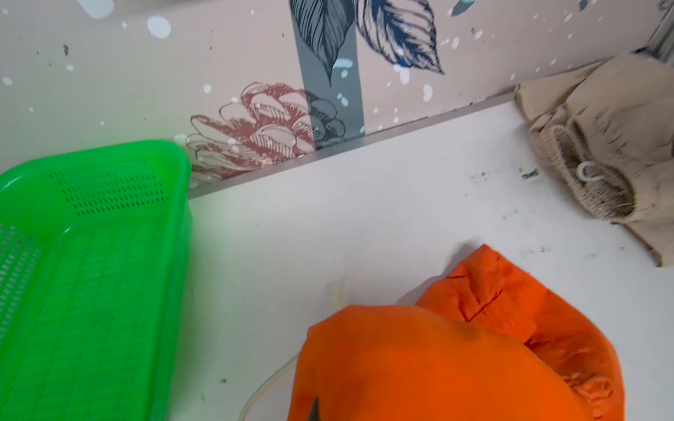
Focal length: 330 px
- From the camera, how far is the spot at pixel <520, 158>?
- About 486 mm
- So how far away from us is the spot at pixel <30, 373> in this picture?
- About 356 mm
- Give me the range from the camera to the spot at pixel <490, 94>.
- About 599 mm
- is the spot at pixel <143, 4> nearer to camera compared to the spot at pixel <242, 213>
(yes/no)
- Yes
- Need depth of the spot at pixel <237, 58> from the camera.
- About 430 mm
- Measure the spot at pixel <520, 158> to the spot at pixel <30, 373>, straight line.
- About 666 mm
- how far away is the spot at pixel <79, 345> from the camera in this shot
- About 370 mm
